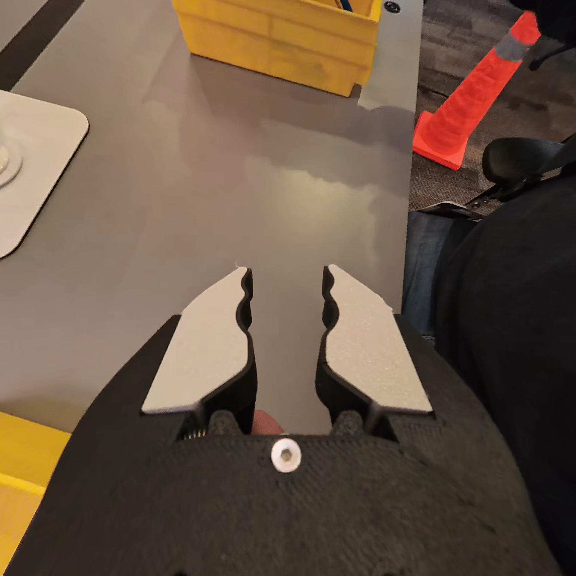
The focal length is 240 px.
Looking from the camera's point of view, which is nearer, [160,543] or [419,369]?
[160,543]

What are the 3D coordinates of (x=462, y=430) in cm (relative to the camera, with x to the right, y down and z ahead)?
(4.1, 3.3, 5.7)

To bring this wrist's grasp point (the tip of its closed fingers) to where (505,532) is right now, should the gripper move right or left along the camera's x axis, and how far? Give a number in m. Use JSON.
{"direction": "right", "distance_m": 0.038}

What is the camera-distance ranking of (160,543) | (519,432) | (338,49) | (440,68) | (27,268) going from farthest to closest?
(440,68) → (338,49) → (27,268) → (519,432) → (160,543)

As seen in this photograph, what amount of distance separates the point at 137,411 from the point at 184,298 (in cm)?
23.3

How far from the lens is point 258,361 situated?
268 millimetres

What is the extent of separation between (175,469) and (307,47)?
475mm

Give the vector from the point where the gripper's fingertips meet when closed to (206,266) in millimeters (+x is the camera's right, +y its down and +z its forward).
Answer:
(-99, -15, 149)

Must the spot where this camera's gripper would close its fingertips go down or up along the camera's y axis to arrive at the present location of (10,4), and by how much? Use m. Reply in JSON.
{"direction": "up", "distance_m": 0.424}

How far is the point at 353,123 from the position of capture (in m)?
0.383

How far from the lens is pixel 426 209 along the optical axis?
1.337 feet

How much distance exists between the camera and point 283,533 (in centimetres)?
4.0

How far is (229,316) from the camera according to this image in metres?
0.090

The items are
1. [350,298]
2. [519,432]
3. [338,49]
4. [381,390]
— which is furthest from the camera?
[338,49]

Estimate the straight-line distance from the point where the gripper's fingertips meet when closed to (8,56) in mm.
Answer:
549

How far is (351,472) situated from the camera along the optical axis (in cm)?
4.7

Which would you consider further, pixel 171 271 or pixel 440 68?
pixel 440 68

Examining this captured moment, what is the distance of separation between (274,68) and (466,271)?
0.404m

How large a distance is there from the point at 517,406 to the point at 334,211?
0.276 metres

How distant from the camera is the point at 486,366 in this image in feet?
0.769

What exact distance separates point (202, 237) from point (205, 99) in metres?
0.229

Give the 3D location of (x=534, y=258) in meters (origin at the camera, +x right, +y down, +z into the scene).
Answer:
(0.225, -0.027, 0.220)

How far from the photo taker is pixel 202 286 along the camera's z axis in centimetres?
28.5

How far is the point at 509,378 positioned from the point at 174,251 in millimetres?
364

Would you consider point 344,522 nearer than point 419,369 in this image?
Yes

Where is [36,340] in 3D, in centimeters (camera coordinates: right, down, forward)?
(-26.0, 5.4, 24.9)

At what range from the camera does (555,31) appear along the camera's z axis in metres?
0.268
